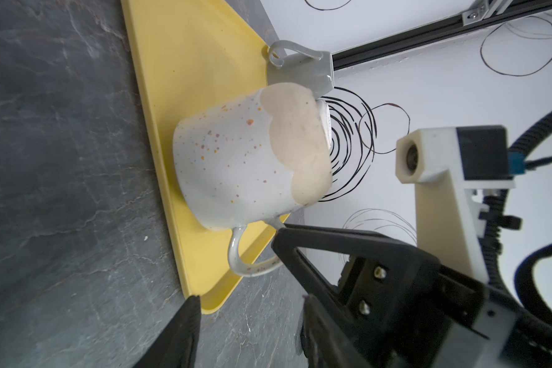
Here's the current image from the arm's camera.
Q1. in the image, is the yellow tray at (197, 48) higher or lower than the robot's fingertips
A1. The yellow tray at (197, 48) is higher in the image.

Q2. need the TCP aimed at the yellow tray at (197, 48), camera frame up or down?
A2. Up in the wrist-cam view.

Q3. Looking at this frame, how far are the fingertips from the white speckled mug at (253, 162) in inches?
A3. Estimated at 2.7 in.

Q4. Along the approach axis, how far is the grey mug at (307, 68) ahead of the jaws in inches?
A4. That'd be 12.3 in.

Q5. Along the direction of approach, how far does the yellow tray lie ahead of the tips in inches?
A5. 6.5 in more.

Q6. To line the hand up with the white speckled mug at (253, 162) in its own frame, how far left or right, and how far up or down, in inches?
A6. To line the gripper up with the white speckled mug at (253, 162) in its own frame, it should move 0.1 in right and 1.7 in up.

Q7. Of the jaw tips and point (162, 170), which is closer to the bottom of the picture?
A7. The jaw tips are closer to the bottom edge than point (162, 170).

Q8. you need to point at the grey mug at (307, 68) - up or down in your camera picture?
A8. It has to go up to point at the grey mug at (307, 68).

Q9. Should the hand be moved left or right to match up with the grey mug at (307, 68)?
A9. The grey mug at (307, 68)? right.

